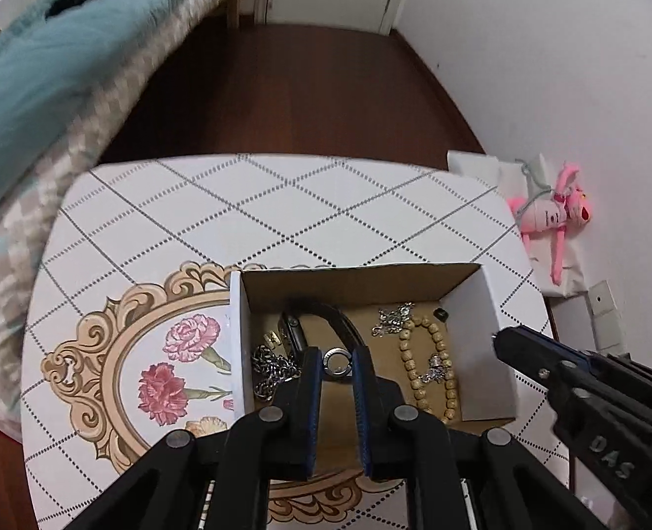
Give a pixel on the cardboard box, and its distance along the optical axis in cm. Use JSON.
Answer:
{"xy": [486, 334], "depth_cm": 19.6}

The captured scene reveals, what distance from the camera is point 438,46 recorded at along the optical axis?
1170mm

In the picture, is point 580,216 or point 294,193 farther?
point 580,216

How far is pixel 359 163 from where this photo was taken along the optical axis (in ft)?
1.07

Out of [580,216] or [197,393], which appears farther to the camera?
[580,216]

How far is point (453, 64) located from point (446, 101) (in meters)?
0.20

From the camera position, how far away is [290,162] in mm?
311

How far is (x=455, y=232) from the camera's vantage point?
30.6cm

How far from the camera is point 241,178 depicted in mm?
292

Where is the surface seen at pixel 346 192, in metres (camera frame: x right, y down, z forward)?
(0.020, -0.075, 0.304)

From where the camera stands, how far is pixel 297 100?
1.07 m

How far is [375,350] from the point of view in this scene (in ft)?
0.77

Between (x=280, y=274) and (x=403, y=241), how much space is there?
152mm

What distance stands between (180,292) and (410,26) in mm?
2001

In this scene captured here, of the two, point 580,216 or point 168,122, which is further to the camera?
point 168,122

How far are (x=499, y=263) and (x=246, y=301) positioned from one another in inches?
10.52

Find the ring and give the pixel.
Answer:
[337,363]

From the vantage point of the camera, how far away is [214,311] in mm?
228

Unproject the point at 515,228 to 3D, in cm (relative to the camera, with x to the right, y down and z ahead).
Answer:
(23.9, -4.8, 32.8)
